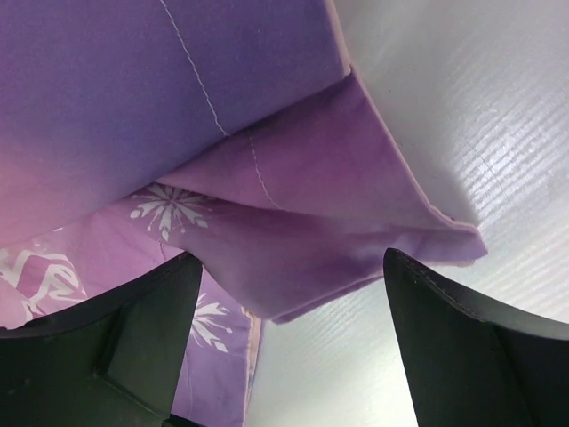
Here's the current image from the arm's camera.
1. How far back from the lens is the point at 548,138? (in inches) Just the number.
4.5
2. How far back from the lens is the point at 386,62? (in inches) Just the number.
4.6
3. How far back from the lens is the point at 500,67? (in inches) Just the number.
4.3
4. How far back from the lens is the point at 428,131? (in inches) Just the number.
4.9
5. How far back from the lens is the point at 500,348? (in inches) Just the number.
2.6
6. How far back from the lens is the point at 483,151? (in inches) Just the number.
4.8
